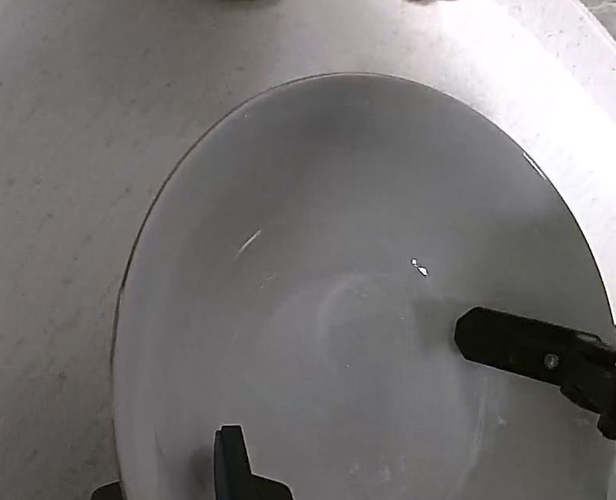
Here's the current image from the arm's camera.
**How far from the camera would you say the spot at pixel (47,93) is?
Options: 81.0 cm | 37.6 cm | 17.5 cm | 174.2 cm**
17.5 cm

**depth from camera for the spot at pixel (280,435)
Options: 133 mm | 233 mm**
133 mm

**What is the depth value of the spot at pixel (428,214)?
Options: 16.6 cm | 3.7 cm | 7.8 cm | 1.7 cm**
16.6 cm

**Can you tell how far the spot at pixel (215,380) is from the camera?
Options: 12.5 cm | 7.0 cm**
12.5 cm

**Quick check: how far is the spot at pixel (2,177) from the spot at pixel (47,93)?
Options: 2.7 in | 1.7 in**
1.7 in

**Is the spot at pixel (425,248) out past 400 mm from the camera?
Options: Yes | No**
No

